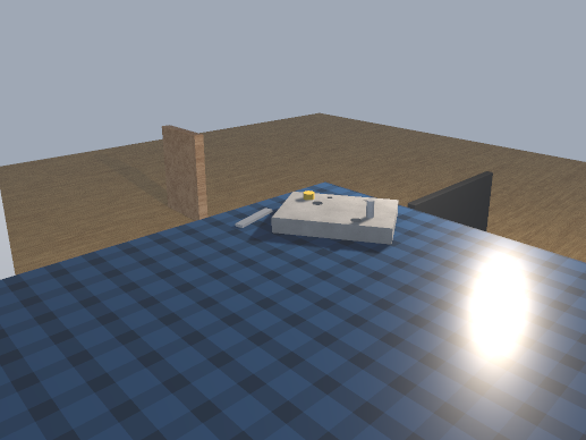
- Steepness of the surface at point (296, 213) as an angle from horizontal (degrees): 1
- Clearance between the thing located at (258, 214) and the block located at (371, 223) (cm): 3.0
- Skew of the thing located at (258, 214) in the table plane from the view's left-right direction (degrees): 58
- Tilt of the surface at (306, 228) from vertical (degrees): 0
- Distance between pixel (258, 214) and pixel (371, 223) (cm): 23.4
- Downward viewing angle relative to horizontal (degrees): 22
